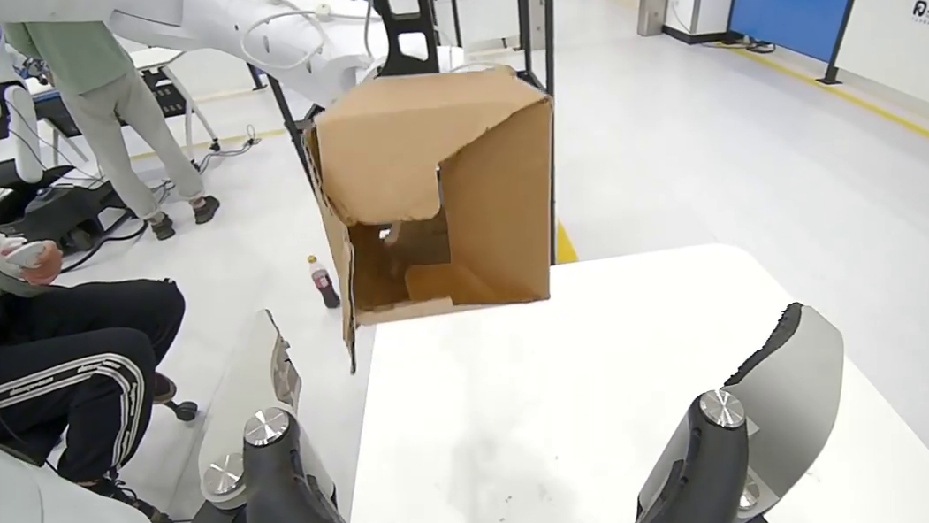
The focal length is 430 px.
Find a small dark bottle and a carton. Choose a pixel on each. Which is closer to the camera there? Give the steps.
Small dark bottle: pixel (319, 273), depth ≈ 167.0 cm
Carton: pixel (429, 170), depth ≈ 14.5 cm
Depths: 14.5 < 167.0
Answer: carton
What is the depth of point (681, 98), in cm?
295.6
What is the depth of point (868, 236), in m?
1.687
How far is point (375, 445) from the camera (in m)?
0.486
